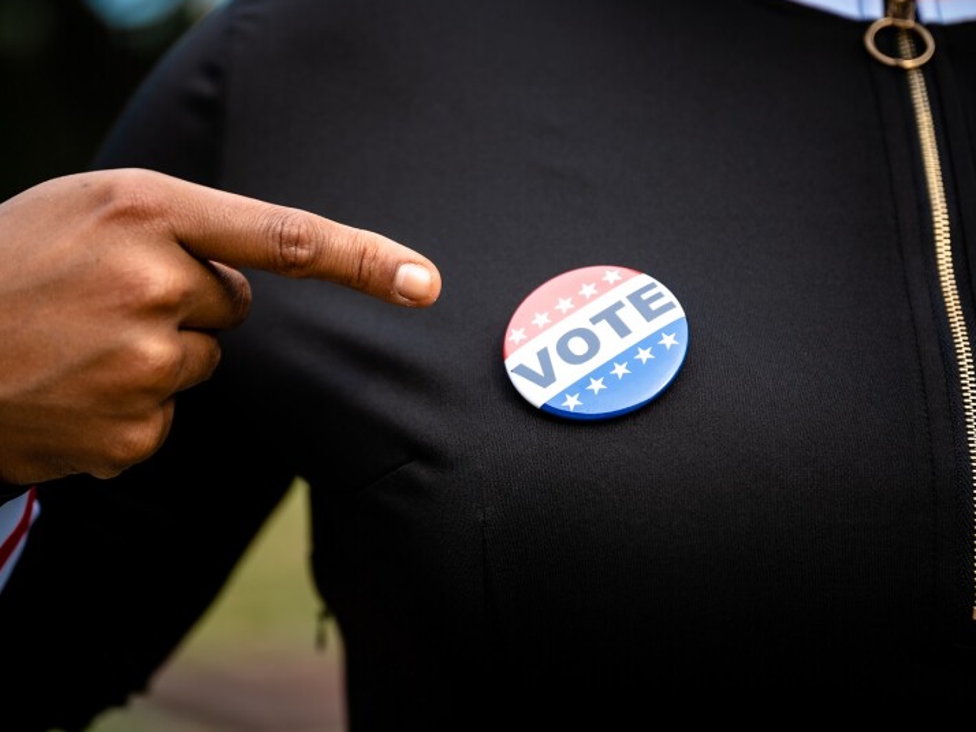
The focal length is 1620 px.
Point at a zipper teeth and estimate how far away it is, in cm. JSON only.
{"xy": [957, 340], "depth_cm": 49.0}
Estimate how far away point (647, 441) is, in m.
0.489
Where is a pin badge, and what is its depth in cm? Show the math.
Location: (595, 343)
Opposite edges: (506, 365), (685, 320)
Size in the image = √((685 - 506)² + (365 - 320)²) = 185 px
Real size ≈ 5.7 cm
Distance from the camera = focal length × real size / size in the image = 1620 × 5.7 / 185 = 49.9 cm
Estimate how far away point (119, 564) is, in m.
0.594
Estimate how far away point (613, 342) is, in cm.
50.2
